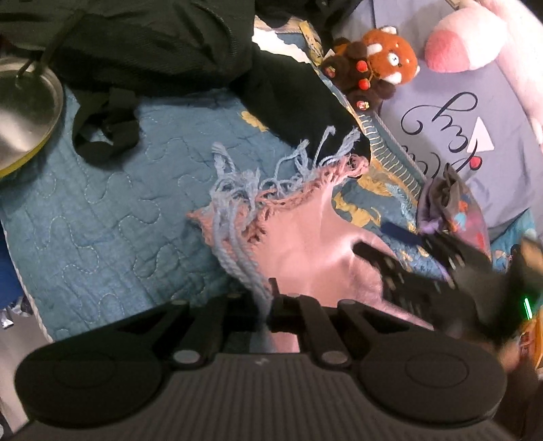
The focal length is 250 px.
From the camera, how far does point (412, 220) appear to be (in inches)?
18.24

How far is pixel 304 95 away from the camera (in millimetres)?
321

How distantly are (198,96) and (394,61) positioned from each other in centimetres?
52.1

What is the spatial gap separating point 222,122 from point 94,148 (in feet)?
0.46

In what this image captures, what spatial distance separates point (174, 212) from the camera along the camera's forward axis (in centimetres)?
20.3

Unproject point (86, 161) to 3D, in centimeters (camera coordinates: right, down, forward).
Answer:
(-14.4, -5.1, 16.9)

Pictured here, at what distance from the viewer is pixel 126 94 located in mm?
181

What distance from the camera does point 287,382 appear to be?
0.168 ft

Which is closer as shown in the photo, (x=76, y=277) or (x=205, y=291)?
(x=76, y=277)

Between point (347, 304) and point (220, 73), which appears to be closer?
point (347, 304)

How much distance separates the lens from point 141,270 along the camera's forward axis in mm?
180

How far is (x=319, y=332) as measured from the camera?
72 millimetres

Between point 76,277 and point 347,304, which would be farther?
point 76,277

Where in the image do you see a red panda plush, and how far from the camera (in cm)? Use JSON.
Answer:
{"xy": [387, 61], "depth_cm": 48.1}

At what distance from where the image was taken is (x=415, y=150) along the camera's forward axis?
602 mm

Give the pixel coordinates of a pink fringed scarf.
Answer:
[305,244]

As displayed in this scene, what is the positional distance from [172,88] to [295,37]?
42.4 cm

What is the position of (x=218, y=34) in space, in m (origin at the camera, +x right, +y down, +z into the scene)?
(-0.044, -0.188, 0.201)

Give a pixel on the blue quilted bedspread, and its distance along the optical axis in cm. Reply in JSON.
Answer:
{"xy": [102, 217], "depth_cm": 16.9}

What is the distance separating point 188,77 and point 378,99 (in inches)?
21.24
